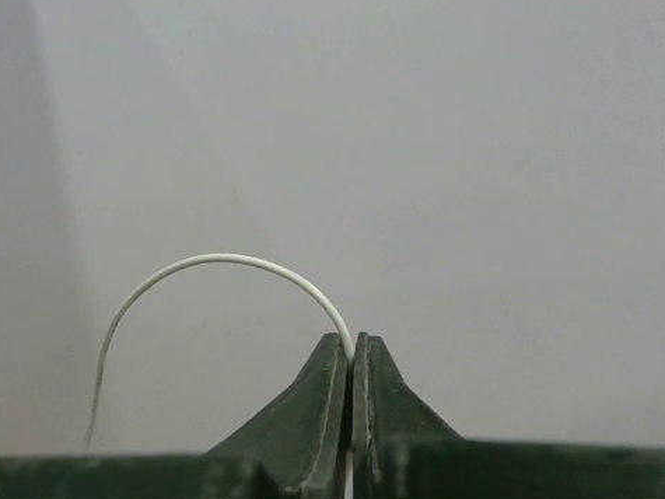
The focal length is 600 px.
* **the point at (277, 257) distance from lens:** 24.6 in
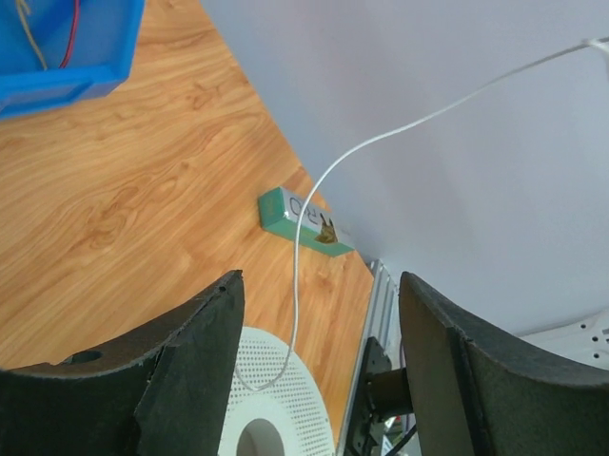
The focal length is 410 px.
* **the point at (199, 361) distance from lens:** 3.8 in
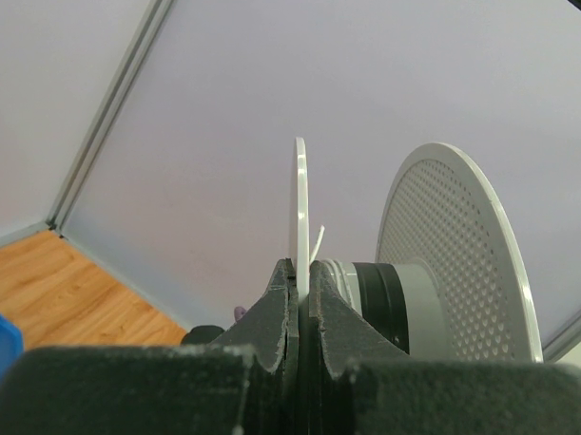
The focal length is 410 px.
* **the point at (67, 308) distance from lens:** 31.0 in
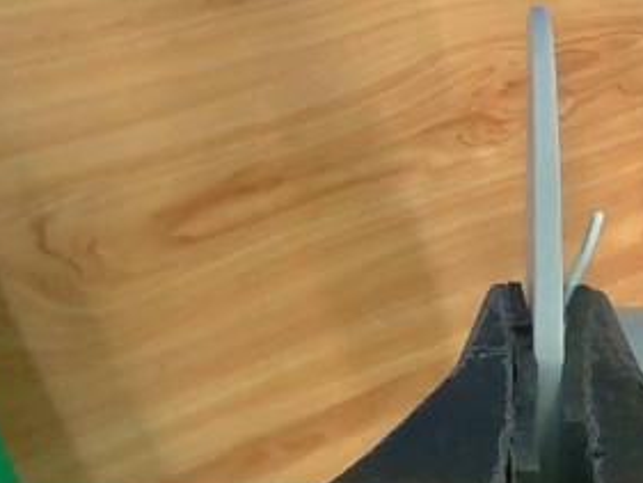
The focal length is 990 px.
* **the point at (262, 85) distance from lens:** 16.2 in
